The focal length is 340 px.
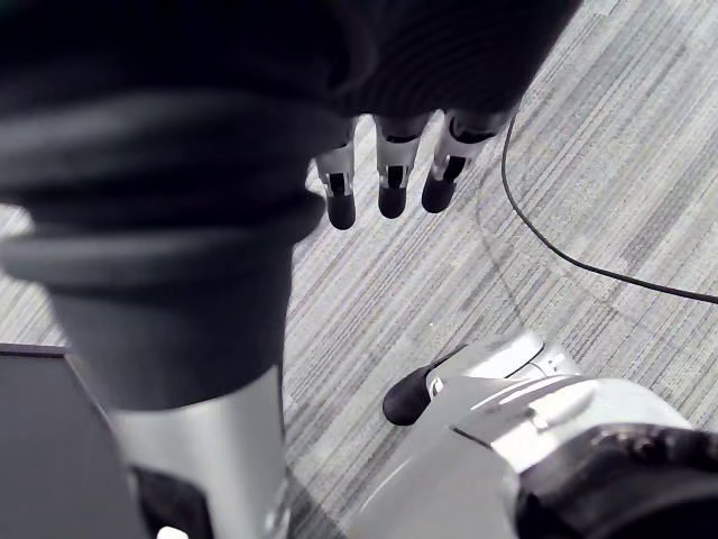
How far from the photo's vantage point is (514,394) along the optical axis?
0.583ft

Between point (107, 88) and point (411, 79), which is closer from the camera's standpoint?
point (107, 88)

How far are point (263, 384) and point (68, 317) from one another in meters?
0.036

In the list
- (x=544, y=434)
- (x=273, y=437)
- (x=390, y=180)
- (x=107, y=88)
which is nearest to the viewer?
(x=107, y=88)

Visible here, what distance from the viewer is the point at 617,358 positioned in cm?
51.2

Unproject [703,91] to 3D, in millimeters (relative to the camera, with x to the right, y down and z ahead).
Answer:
(584, -313, 538)

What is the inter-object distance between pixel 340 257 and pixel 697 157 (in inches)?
23.80

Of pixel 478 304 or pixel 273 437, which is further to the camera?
pixel 478 304

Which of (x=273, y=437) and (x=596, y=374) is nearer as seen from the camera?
(x=273, y=437)

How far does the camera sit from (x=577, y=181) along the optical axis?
1.877 feet

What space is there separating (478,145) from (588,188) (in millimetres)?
576

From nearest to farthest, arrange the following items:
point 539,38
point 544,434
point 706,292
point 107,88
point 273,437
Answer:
point 107,88
point 539,38
point 273,437
point 544,434
point 706,292

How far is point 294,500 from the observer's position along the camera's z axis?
2.012 ft

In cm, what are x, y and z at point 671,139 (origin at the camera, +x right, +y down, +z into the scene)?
(52.4, -23.1, 54.2)

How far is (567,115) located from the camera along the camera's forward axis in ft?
1.951

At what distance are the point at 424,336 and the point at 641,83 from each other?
56.5 centimetres

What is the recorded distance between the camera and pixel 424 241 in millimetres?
629

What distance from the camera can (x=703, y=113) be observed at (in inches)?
21.01

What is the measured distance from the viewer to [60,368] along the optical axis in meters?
0.467

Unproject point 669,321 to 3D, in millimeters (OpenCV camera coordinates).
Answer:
(479, 58, 502)

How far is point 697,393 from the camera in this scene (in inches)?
18.79

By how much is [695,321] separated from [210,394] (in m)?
0.689

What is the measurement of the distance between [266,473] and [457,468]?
0.096m
